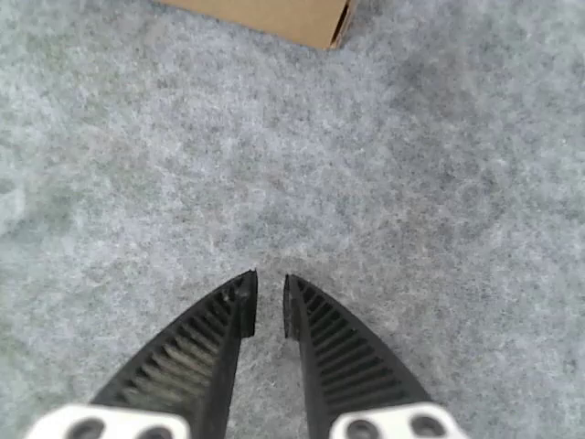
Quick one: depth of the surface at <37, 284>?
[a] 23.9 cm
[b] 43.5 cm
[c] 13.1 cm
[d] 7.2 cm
[c]
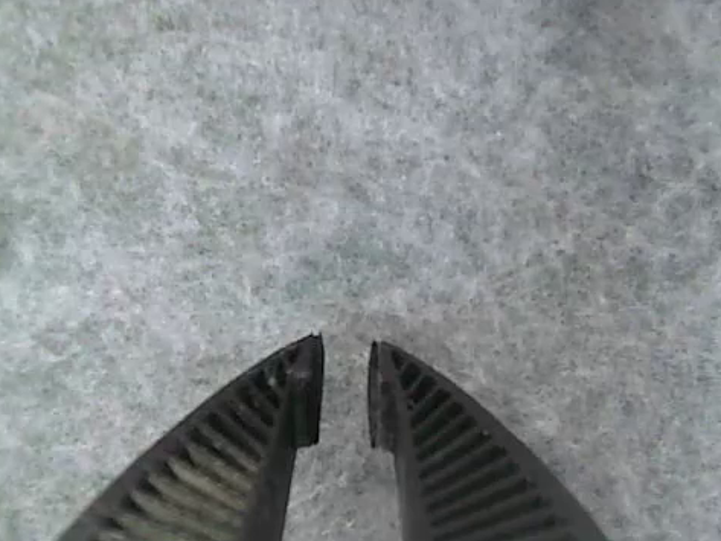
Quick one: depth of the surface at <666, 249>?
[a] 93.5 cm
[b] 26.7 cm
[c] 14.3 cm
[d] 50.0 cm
[c]
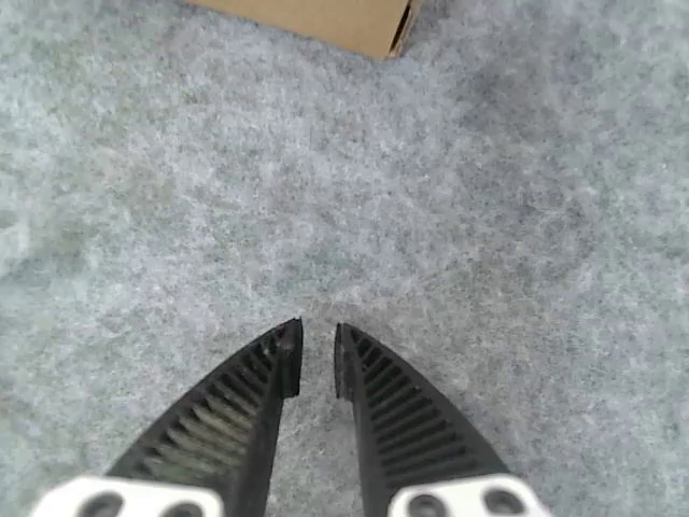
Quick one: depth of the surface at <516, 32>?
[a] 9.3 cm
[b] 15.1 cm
[b]
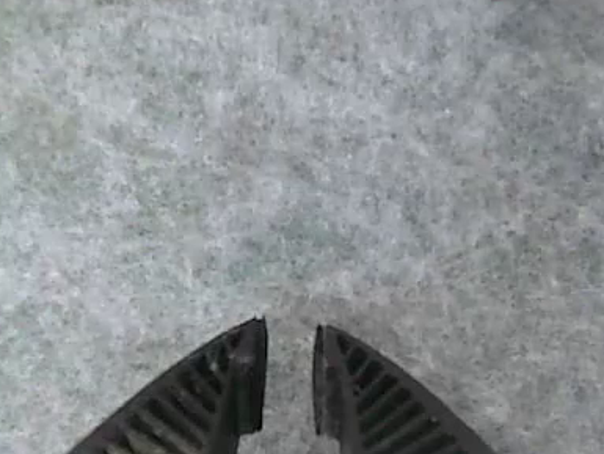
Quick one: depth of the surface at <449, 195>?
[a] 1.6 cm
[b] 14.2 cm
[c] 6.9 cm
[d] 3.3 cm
[b]
